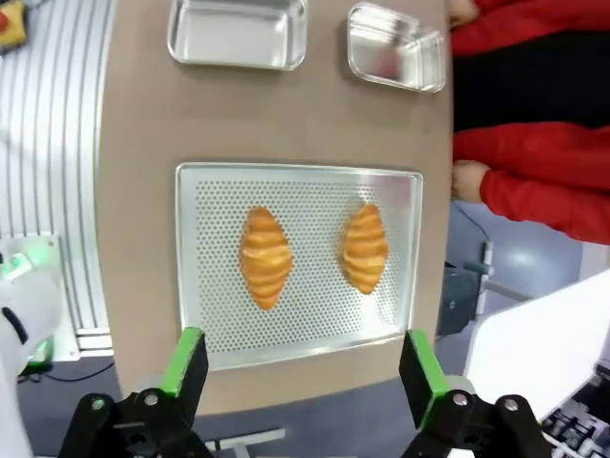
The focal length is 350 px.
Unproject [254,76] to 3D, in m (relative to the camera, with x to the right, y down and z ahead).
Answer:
(-0.072, -0.221, 0.472)

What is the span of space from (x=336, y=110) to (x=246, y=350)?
401mm

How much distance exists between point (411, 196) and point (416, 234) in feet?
0.23

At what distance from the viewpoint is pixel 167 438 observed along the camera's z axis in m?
0.07

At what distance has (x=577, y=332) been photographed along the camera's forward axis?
3.294 ft

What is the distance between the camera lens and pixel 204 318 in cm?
49.1

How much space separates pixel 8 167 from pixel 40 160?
0.242 ft

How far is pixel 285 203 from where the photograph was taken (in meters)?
0.51

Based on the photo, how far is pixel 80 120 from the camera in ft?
1.63

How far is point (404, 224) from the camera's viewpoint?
600 mm

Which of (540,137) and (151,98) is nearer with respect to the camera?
(151,98)

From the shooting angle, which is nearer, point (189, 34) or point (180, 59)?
point (180, 59)

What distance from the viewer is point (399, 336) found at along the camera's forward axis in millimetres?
623

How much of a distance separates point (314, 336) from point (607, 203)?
1.767ft

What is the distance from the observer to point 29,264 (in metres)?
0.47

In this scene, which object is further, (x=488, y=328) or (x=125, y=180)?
(x=488, y=328)

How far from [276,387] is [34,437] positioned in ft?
5.31

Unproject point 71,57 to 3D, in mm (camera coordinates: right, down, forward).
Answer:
(-415, -309, 471)

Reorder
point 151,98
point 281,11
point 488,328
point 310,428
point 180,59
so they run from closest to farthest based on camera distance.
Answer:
point 180,59 → point 151,98 → point 281,11 → point 488,328 → point 310,428

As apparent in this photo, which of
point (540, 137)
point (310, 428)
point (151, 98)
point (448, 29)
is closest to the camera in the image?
point (151, 98)

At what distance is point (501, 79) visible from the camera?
52.3 cm

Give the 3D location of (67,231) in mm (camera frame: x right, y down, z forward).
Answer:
(-416, 3, 516)

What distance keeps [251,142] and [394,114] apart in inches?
9.99
